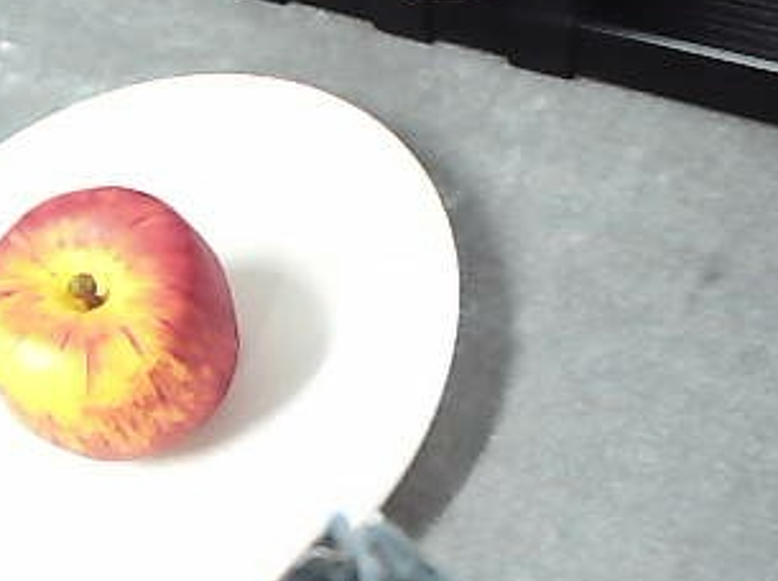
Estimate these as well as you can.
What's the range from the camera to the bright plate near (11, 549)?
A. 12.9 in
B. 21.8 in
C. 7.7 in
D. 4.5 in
A
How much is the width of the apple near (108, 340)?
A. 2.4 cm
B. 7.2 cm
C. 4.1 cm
B
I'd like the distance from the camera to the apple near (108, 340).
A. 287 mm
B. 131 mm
A
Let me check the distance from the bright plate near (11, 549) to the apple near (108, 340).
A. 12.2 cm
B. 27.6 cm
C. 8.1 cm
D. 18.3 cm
C
